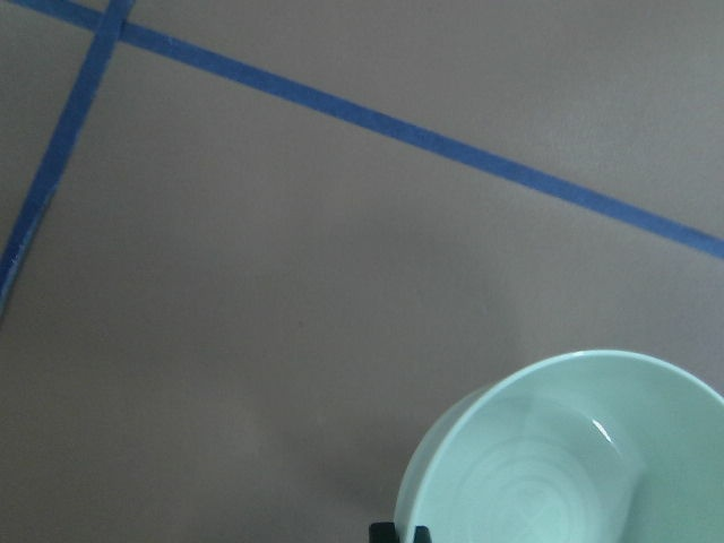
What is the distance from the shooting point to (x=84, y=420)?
210 mm

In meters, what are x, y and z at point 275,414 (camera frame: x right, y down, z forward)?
(-0.037, 0.059, 0.222)

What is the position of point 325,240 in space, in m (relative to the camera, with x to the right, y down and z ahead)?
(-0.017, -0.015, 0.235)

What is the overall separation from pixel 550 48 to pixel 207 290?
0.21 m

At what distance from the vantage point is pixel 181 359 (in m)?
0.22

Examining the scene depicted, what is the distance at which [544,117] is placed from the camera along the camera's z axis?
10.26 inches

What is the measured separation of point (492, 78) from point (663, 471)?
0.19m

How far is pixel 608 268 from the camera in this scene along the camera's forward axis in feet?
0.84

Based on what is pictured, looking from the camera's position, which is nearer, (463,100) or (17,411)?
(17,411)

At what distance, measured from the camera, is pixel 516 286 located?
0.25 m

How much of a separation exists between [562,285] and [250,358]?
0.487 ft

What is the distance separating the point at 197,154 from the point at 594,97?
0.20 m

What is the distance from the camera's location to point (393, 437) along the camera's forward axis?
229 millimetres

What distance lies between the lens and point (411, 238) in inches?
9.51

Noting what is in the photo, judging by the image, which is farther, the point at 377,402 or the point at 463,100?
the point at 463,100

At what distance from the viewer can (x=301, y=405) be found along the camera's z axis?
22.4 cm

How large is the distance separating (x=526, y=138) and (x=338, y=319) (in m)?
0.13

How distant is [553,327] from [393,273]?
81 millimetres

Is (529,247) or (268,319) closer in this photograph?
(268,319)

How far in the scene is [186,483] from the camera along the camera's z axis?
0.699 feet

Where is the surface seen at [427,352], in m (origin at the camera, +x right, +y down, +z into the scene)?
(0.029, 0.035, 0.236)
